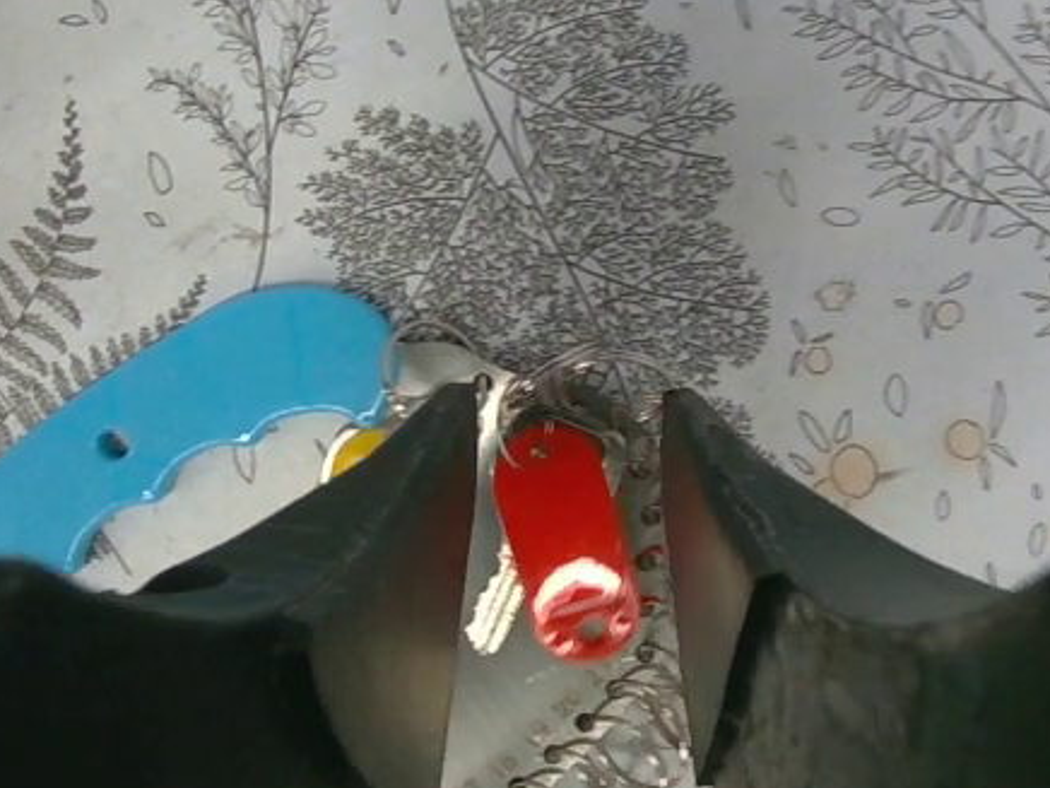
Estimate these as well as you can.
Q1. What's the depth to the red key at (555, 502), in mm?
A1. 182mm

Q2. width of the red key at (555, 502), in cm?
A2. 2cm

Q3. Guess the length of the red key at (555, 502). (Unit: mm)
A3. 46mm

